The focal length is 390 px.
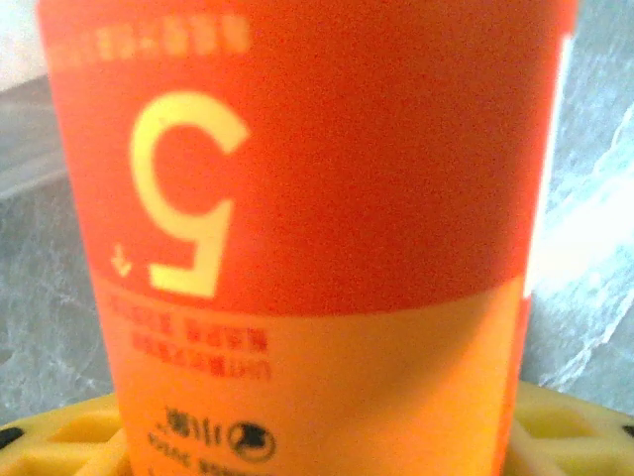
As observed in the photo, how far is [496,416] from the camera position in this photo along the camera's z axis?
0.052 metres

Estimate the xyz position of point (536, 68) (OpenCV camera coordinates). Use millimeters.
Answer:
(23, -18, 40)

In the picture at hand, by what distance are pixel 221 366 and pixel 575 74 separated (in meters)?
0.084

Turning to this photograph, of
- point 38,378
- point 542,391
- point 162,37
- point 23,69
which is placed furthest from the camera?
point 38,378

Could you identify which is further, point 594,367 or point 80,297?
point 80,297

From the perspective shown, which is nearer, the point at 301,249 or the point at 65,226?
the point at 301,249

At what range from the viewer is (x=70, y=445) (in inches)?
2.37

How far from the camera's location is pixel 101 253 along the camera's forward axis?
0.158 ft

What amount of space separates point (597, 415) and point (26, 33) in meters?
0.147

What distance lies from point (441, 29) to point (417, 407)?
39mm

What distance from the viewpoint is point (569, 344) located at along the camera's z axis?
87 millimetres

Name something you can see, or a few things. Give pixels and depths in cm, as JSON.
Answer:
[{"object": "orange-labelled bottle", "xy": [317, 197], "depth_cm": 3.7}]

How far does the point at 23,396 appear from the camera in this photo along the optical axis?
122 millimetres

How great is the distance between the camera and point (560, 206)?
81 mm

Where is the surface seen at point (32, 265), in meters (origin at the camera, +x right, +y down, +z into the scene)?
(-0.080, 0.008, 0.111)

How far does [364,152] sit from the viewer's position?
3.6 cm

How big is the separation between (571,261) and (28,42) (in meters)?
0.138

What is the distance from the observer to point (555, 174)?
8.0 centimetres
